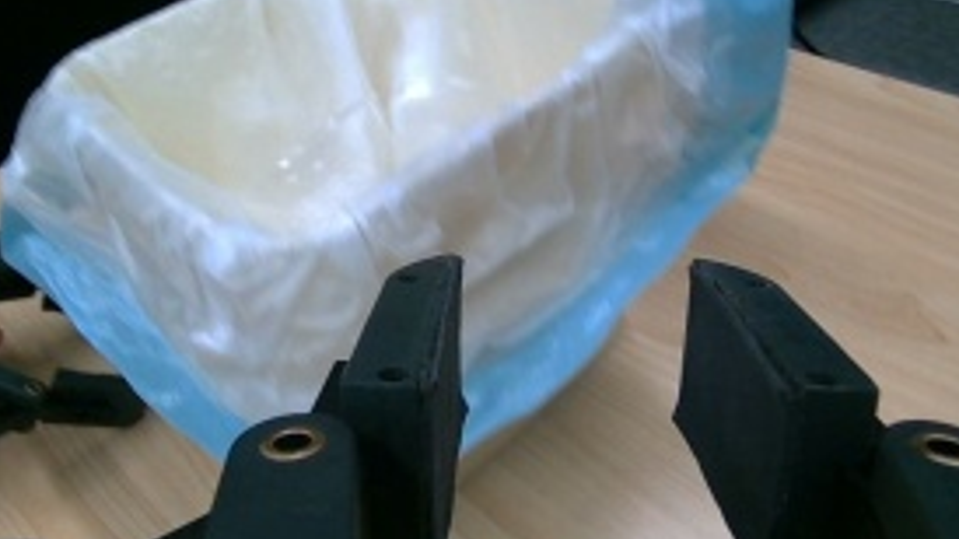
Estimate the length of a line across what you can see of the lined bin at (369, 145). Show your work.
Real size ≈ 24.3 cm
Edges: (0, 188), (746, 178)
Size in the image = √((746 − 0)² + (188 − 178)²) = 746 px
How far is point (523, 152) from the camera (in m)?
0.21
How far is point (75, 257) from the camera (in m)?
0.25
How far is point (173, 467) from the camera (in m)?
0.31
